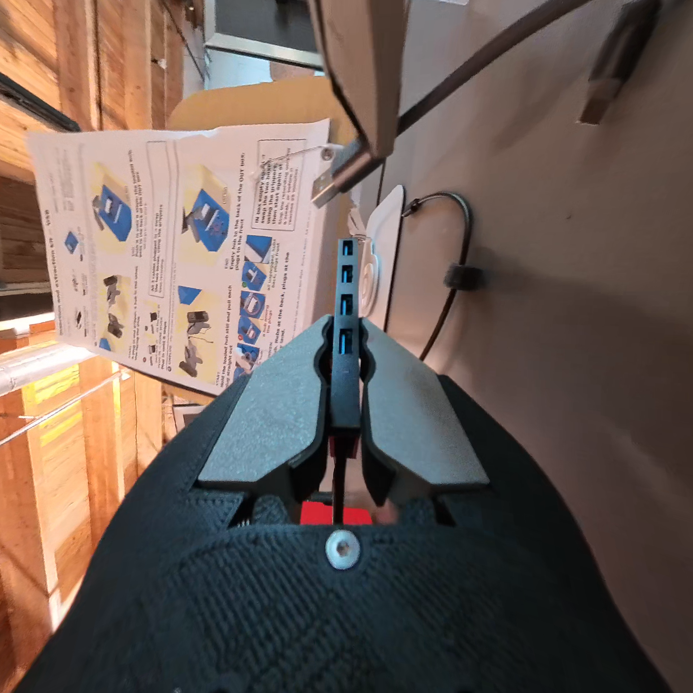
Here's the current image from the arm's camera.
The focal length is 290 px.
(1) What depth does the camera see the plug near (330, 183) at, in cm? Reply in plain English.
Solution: The estimated depth of the plug near (330, 183) from the camera is 10.4 cm.
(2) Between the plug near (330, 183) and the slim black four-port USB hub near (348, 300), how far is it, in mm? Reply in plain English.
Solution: From the slim black four-port USB hub near (348, 300) to the plug near (330, 183) it is 47 mm.
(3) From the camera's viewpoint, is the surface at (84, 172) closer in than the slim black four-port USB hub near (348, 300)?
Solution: No.
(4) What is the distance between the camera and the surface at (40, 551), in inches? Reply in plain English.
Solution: The range from the camera to the surface at (40, 551) is 113.4 in.
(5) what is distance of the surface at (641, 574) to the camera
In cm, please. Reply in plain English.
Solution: The surface at (641, 574) has a depth from the camera of 8.3 cm.
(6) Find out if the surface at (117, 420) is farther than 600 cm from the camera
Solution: No.
